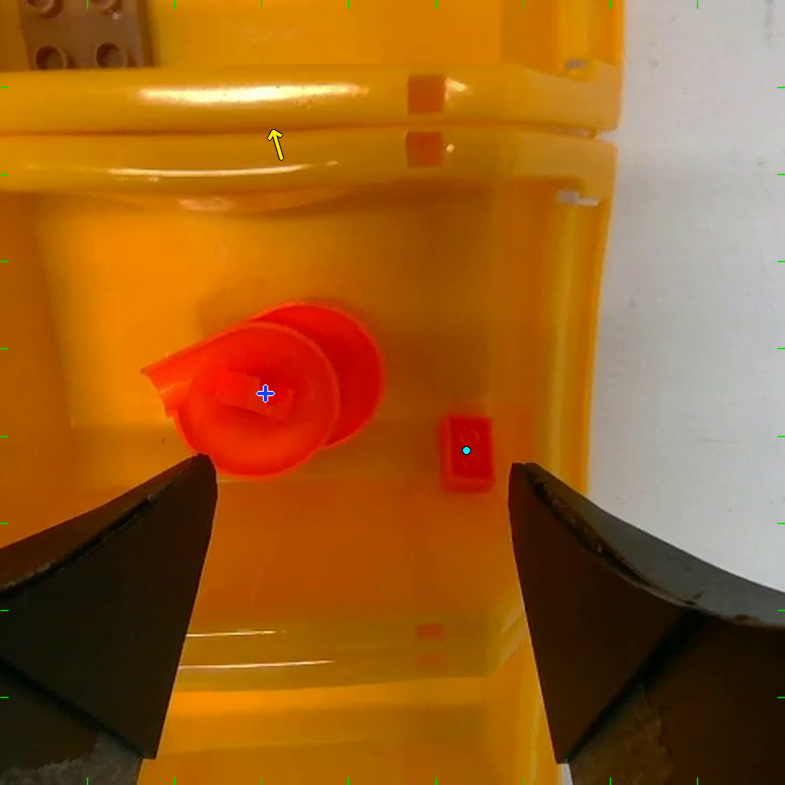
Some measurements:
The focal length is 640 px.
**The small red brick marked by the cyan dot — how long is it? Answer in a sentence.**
The maximum extent of the small red brick marked by the cyan dot is roughly 2.5 centimeters.

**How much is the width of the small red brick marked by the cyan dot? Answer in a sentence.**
To fit around the small red brick marked by the cyan dot, the fingers should spread 1.7 centimeters.

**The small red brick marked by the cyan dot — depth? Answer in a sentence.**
In this image, the depth of the small red brick marked by the cyan dot is roughly 21.2 centimeters.

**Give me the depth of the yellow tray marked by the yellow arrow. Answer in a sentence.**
The distance from the camera to the yellow tray marked by the yellow arrow is 12.0 centimeters.

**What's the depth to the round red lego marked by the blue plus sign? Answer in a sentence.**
The round red lego marked by the blue plus sign has a depth from the camera of 18.6 centimeters.

